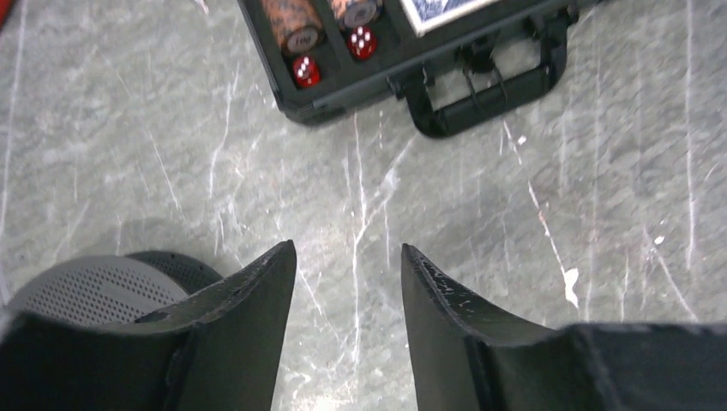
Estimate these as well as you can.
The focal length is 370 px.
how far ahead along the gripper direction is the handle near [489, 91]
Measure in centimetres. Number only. 19
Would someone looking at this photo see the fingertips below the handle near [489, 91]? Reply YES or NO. YES.
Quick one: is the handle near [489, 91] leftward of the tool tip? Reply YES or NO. NO.
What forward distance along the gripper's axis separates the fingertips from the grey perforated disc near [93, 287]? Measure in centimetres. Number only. 5
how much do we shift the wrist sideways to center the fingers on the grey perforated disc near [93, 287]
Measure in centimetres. 20 left
